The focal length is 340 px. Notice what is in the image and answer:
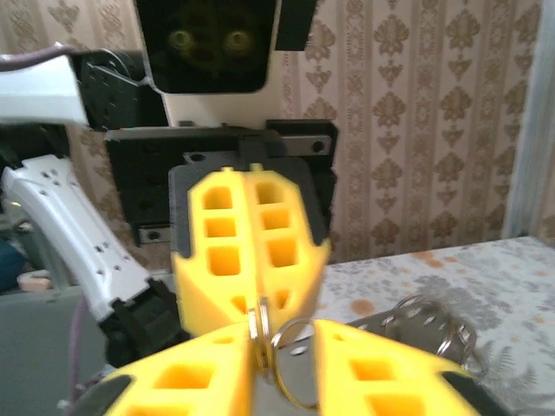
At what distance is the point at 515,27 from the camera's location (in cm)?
64.4

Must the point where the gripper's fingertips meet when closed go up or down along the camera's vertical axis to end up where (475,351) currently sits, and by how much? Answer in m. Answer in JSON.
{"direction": "down", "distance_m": 0.159}

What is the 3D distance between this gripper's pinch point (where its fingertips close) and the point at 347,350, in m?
0.025

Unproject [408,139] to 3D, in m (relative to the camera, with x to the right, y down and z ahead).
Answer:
(0.266, -0.143, 0.702)

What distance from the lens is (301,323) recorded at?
0.104 metres

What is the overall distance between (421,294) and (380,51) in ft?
1.478

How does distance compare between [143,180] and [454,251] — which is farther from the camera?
[454,251]

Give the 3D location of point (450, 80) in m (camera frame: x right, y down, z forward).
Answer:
(0.339, -0.254, 0.667)

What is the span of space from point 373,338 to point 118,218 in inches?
27.55

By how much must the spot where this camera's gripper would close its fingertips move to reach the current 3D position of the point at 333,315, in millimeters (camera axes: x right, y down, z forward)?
(86, 141, 458)

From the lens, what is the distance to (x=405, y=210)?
2.497 ft

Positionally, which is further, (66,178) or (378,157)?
(378,157)

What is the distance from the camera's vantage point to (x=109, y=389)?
60mm

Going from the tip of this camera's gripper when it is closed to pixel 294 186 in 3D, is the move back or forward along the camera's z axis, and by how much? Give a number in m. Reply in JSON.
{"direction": "forward", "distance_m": 0.032}

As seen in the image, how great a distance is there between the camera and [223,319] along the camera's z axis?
9.8 cm

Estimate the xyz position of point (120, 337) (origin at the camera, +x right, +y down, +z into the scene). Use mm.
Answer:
(-172, 139, 361)

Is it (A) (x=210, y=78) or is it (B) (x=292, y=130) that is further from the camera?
(B) (x=292, y=130)

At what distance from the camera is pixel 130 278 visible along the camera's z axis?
1.275 ft

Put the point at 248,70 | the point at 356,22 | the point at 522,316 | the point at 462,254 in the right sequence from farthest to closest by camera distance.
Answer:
the point at 462,254
the point at 356,22
the point at 522,316
the point at 248,70

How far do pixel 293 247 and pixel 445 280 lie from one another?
0.594m

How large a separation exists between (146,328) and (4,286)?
20.90 inches

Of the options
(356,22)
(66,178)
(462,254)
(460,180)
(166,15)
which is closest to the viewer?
(166,15)

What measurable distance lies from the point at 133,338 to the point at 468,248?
2.162ft

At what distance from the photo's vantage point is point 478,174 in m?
0.750

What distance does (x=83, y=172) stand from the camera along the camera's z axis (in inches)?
25.37

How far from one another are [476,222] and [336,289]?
41.9 centimetres

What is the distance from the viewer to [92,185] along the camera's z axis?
25.81 inches
